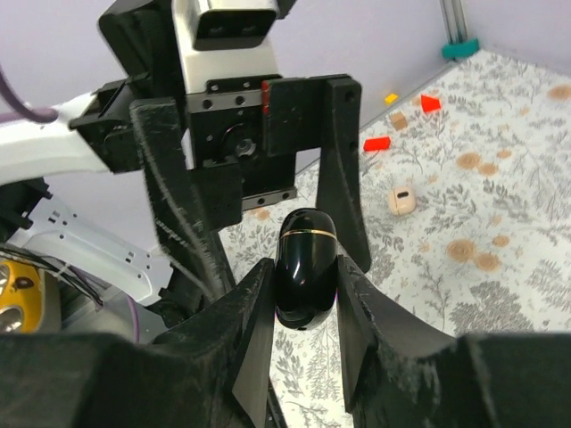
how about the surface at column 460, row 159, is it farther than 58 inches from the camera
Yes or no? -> no
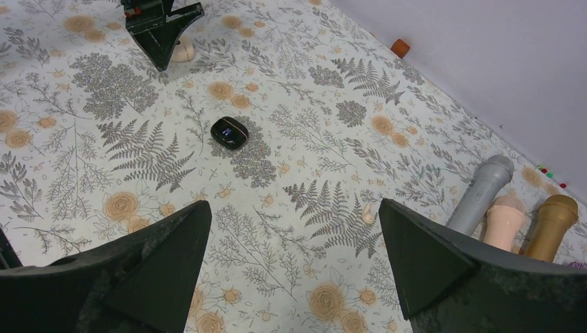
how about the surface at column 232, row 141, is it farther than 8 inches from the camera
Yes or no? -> yes
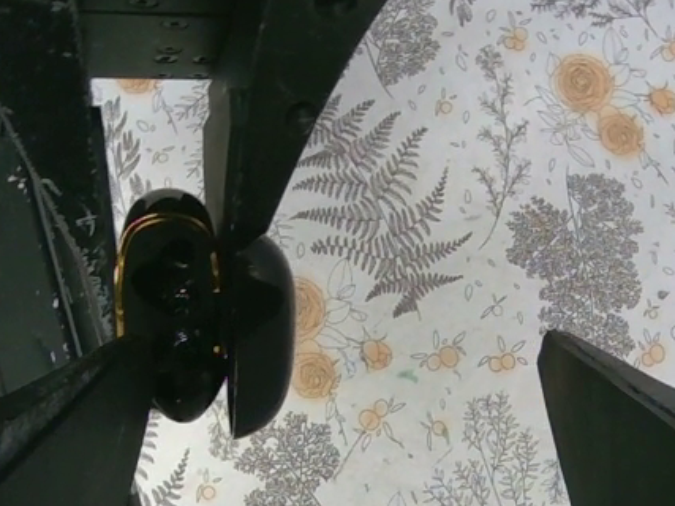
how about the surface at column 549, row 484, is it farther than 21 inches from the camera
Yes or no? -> no
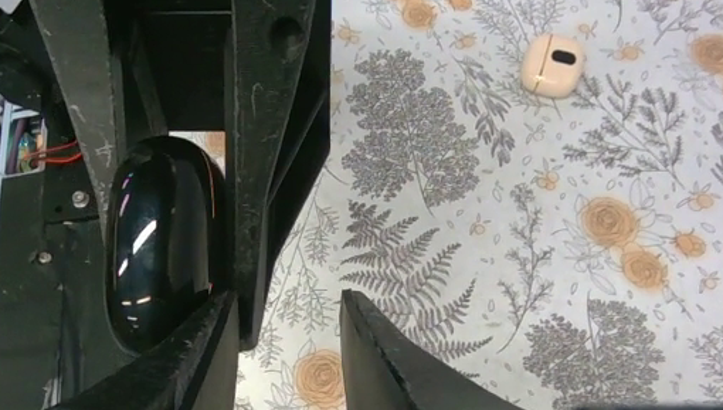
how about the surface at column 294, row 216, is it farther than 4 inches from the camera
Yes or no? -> yes
